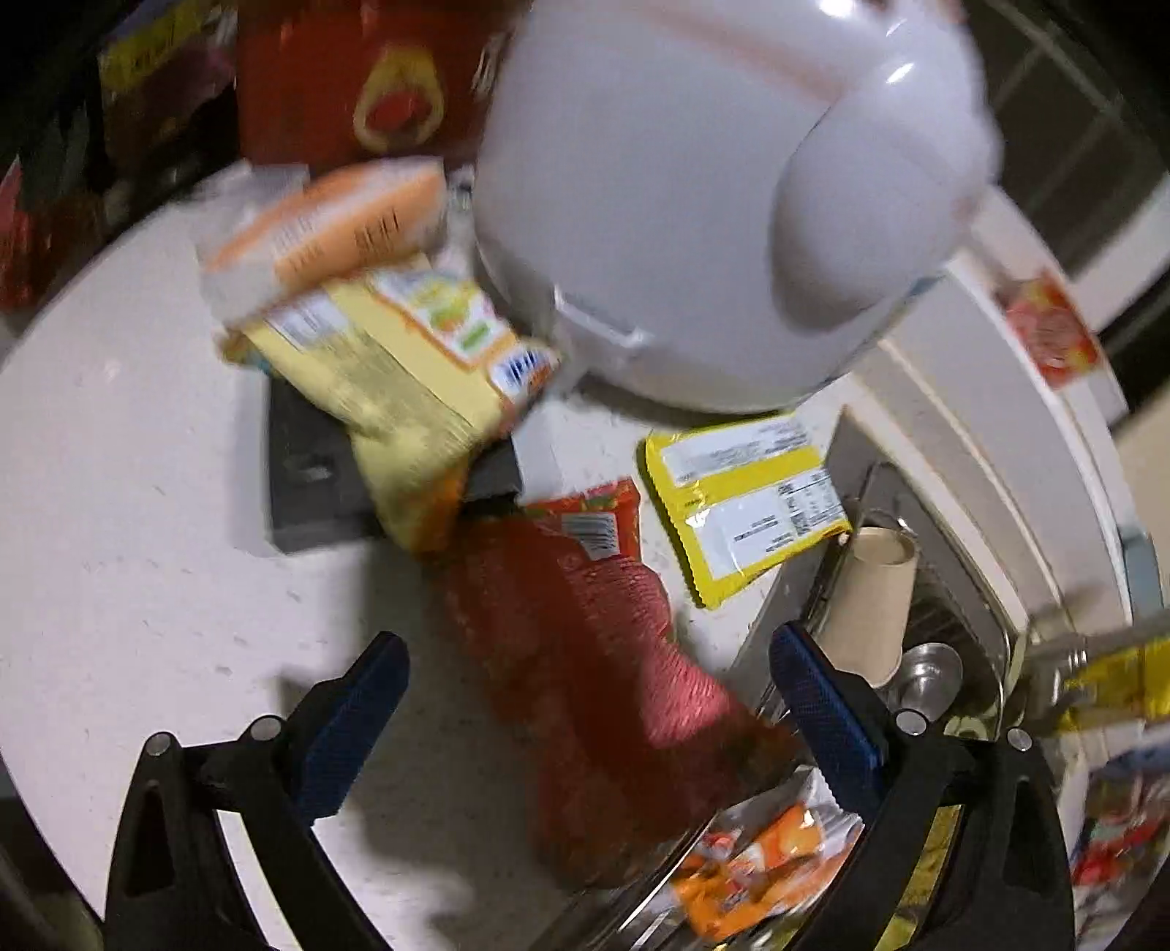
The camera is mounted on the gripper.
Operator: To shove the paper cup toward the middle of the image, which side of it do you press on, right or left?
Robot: right
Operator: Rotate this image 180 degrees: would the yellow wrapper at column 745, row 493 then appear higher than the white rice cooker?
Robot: yes
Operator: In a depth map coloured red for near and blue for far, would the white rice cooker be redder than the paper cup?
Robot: yes
